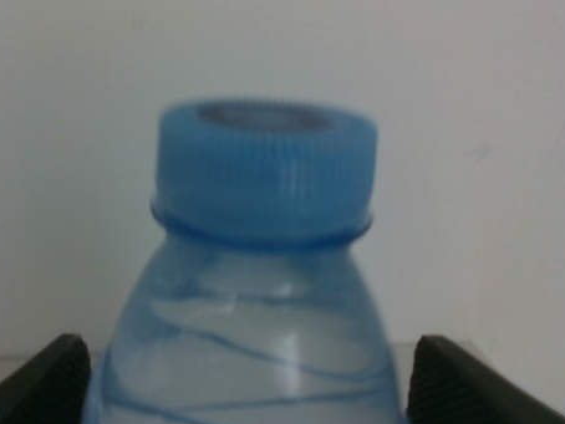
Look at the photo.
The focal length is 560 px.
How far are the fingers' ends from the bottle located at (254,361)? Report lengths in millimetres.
159
